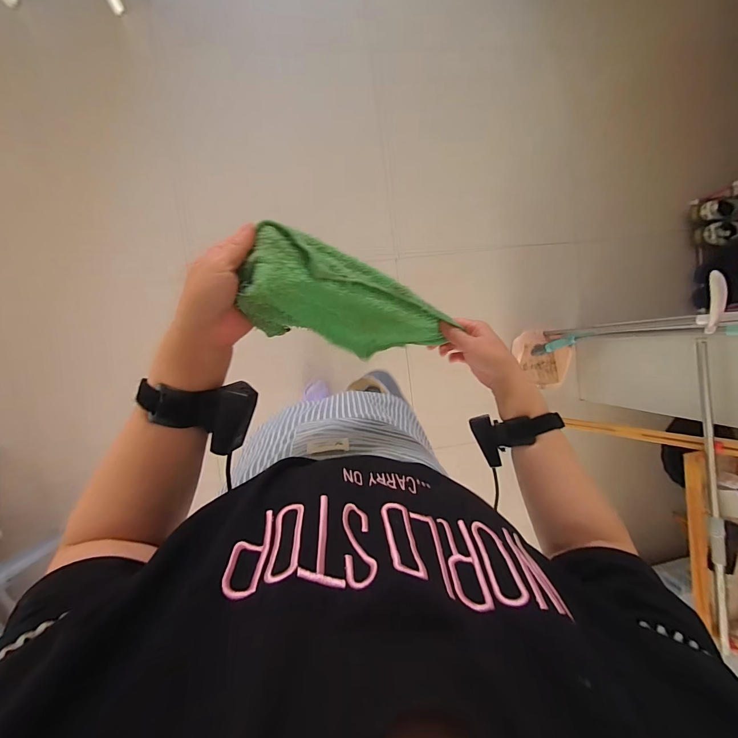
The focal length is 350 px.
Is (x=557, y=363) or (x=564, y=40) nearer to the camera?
(x=557, y=363)

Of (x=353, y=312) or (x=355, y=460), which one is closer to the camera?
(x=355, y=460)

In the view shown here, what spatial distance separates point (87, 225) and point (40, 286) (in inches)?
11.48

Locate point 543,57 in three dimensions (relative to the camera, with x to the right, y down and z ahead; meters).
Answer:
(0.789, -1.411, 1.605)

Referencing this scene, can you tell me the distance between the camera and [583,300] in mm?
1483

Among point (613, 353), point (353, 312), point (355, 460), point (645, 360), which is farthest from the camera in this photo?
point (613, 353)

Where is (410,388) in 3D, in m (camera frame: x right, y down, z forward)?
(0.161, 0.074, 1.381)

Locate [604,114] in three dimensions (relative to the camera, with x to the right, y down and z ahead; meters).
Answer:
(1.058, -1.143, 1.595)

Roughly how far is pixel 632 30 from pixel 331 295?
209.0cm

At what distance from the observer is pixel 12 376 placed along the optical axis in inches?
50.03

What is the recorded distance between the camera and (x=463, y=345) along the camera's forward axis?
1.610 ft

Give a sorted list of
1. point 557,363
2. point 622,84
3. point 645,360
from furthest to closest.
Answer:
point 622,84 > point 557,363 > point 645,360

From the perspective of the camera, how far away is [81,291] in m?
1.400

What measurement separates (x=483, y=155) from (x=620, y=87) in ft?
1.992

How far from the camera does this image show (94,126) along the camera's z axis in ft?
4.356

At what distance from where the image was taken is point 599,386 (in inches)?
54.13

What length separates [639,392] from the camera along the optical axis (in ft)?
3.900

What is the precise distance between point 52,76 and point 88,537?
1.696 metres

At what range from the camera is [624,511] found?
4.677 feet

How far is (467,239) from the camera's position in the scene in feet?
6.808

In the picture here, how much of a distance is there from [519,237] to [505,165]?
37.7 centimetres

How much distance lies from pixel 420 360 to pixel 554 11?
5.231 ft

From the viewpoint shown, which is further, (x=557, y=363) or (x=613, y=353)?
(x=557, y=363)
